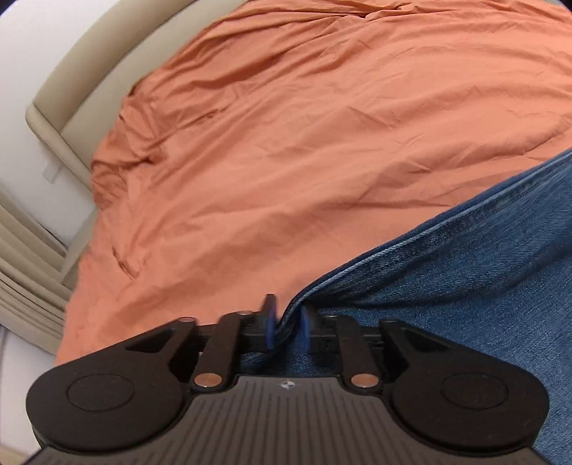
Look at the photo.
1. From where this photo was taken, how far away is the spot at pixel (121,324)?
9.5 inches
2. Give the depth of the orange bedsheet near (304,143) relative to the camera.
11.1 inches
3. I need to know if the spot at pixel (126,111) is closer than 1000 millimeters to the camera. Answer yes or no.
yes
